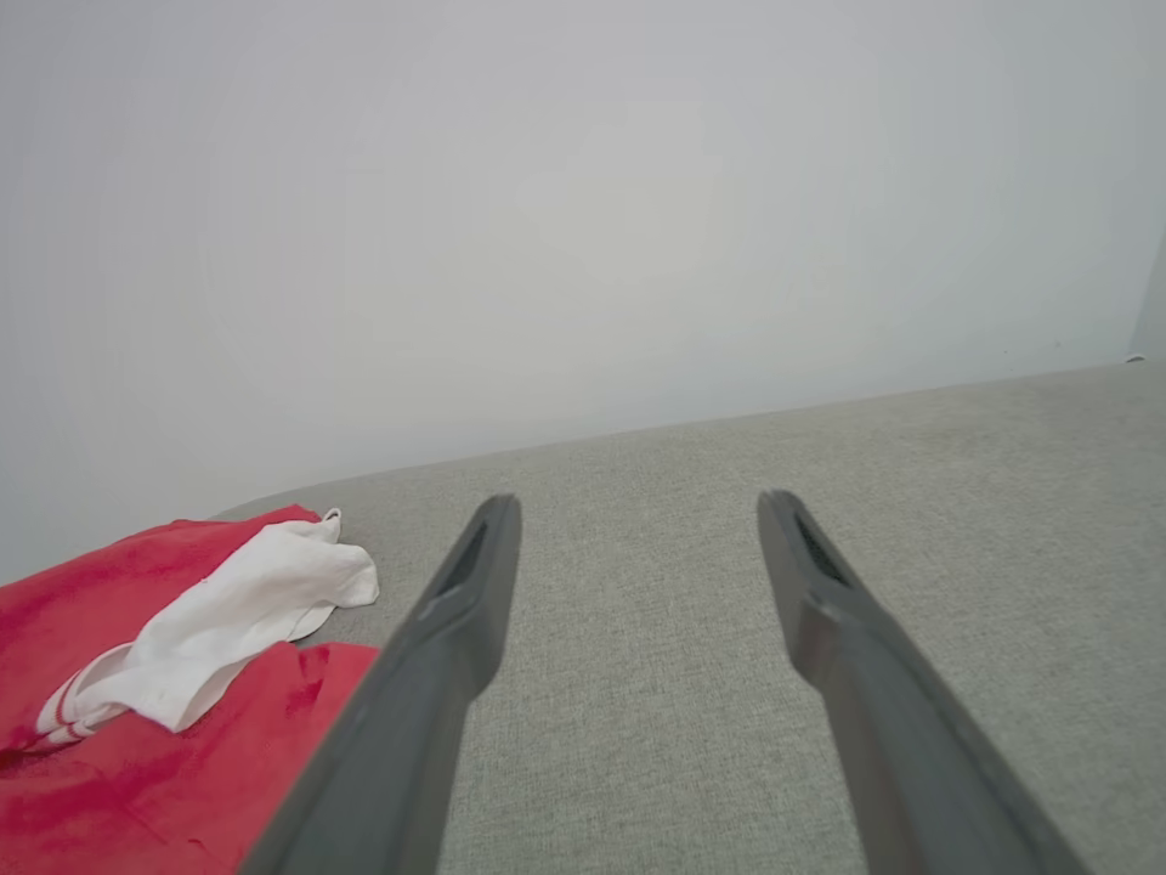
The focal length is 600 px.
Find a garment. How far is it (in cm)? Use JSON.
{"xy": [111, 681], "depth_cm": 23.9}
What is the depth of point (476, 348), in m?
0.572
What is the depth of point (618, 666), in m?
0.262
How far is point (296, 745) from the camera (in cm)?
24.0
